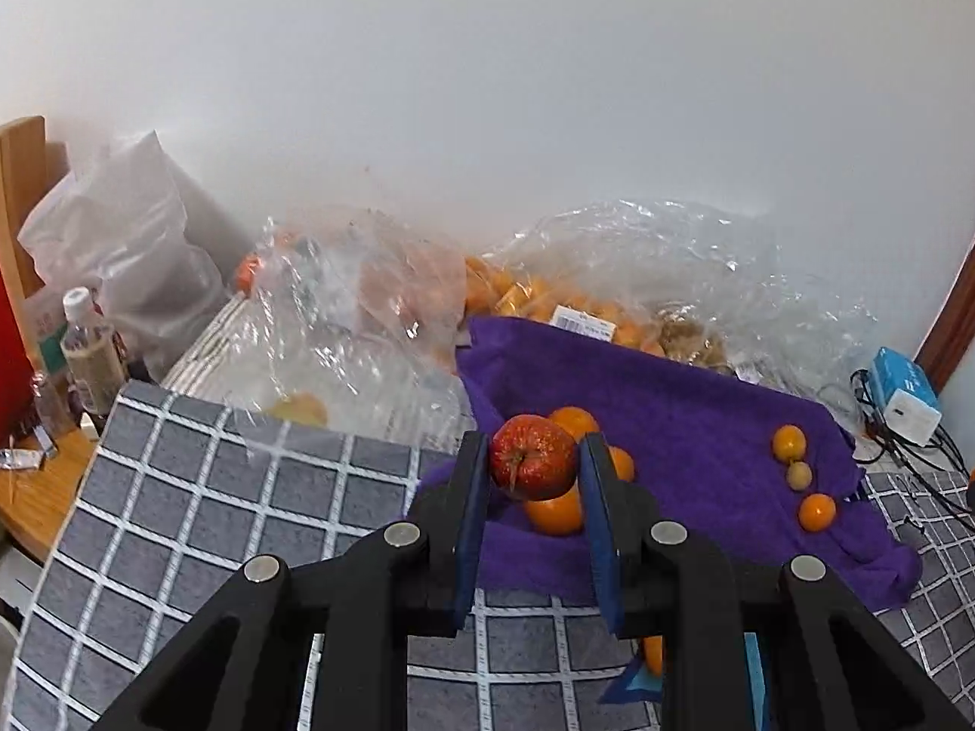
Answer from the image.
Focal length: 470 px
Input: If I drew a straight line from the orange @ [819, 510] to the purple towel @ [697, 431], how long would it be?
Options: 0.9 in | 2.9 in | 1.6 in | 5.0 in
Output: 5.0 in
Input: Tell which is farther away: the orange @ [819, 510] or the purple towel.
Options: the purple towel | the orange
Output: the purple towel
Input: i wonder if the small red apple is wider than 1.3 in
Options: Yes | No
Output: No
